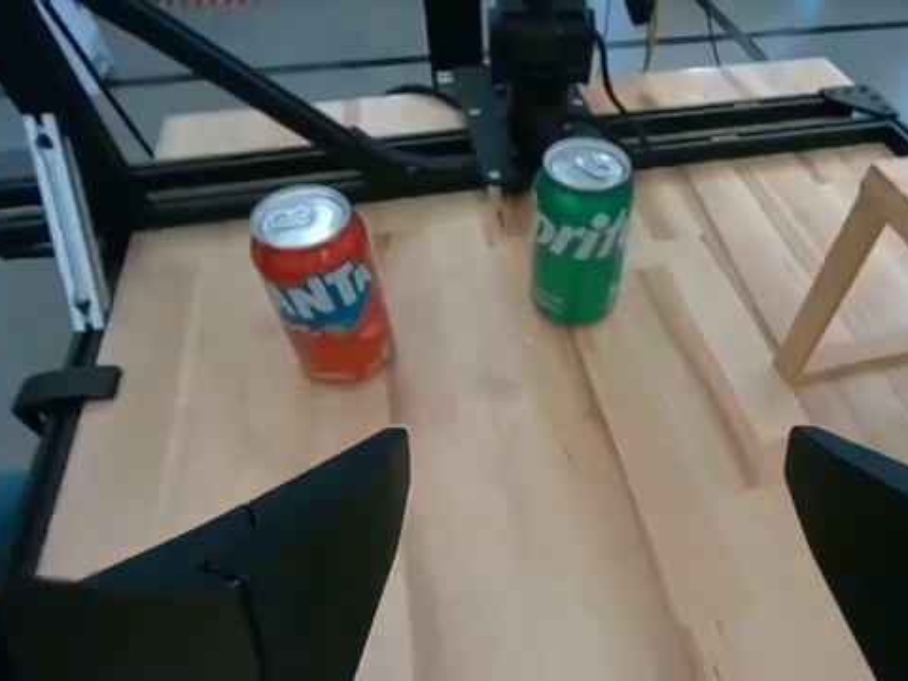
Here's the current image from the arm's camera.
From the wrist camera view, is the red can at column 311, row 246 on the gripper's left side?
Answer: yep
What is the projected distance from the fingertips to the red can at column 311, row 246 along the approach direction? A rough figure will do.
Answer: 23 cm
